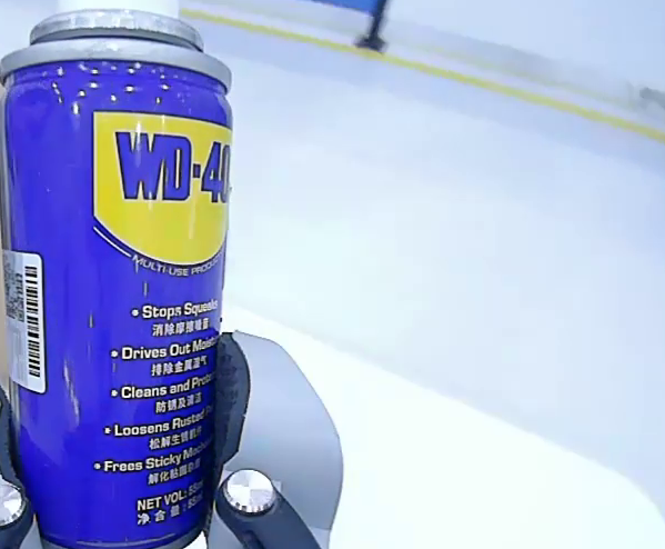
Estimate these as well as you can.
**From the camera, how far is point <239, 215>?**
Around 1.73 m

**From the camera, how far is point <299, 57>?**
Around 2.68 m

**From the camera, how far is point <527, 25>?**
Around 2.74 m

**From the camera, how far is point <582, 383>?**
Around 1.56 m

**From the camera, how far is point <523, 43>?**
Around 2.78 m

